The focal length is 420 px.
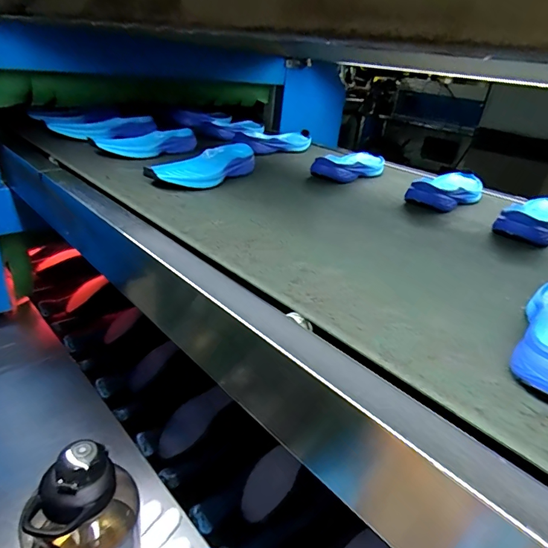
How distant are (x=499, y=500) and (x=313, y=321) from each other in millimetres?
201

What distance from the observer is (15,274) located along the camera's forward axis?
94.4cm

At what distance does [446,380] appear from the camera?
339mm

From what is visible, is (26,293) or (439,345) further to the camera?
(26,293)

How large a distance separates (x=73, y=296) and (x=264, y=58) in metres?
0.787

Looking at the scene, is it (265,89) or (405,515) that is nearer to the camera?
(405,515)

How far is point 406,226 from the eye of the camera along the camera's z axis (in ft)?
2.164

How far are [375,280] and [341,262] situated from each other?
1.95 inches

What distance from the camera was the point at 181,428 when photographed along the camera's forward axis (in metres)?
0.766

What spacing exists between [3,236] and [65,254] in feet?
0.829

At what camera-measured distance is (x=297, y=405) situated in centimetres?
63.5

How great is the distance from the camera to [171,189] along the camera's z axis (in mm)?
692

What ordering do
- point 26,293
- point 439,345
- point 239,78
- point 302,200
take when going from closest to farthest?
point 439,345, point 302,200, point 26,293, point 239,78

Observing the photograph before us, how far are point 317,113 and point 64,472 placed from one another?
1187 millimetres

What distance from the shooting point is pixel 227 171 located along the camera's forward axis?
2.463 ft

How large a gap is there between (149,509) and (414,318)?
0.476 metres

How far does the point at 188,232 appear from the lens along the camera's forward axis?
1.773 ft

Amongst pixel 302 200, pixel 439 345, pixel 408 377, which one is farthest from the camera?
pixel 302 200

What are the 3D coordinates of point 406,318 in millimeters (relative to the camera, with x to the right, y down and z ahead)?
(132, 44, 418)

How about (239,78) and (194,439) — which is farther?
(239,78)

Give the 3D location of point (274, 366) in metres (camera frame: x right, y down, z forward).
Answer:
(0.000, 0.128, 0.581)

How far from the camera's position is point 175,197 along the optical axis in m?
0.654

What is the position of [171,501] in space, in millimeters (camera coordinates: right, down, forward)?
(-155, 343, 631)
